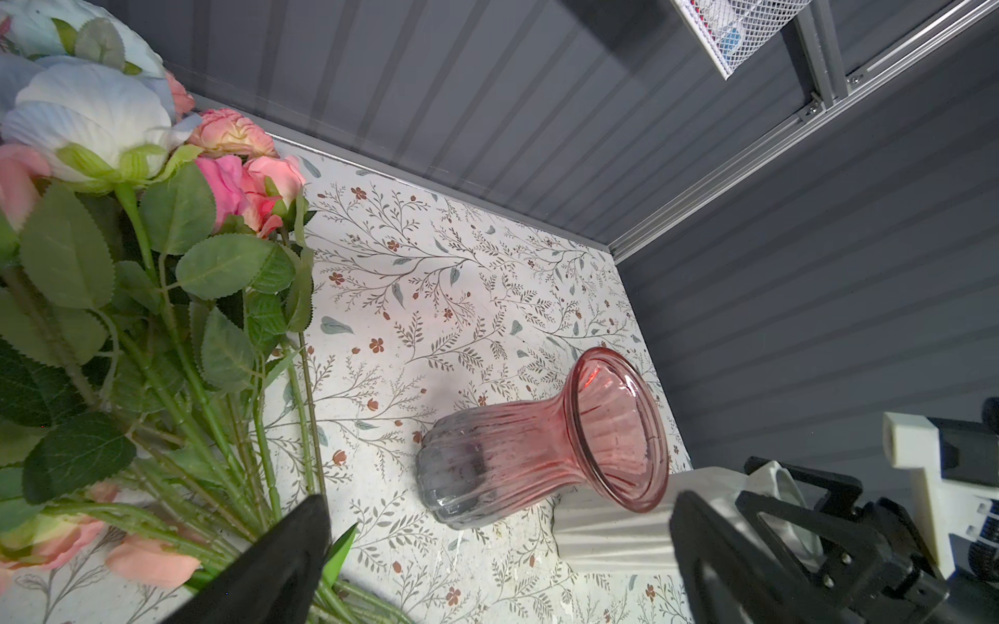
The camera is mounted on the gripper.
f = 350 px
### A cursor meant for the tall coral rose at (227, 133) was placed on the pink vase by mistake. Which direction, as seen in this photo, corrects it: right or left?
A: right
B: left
B

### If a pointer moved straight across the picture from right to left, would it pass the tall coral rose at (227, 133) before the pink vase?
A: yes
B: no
B

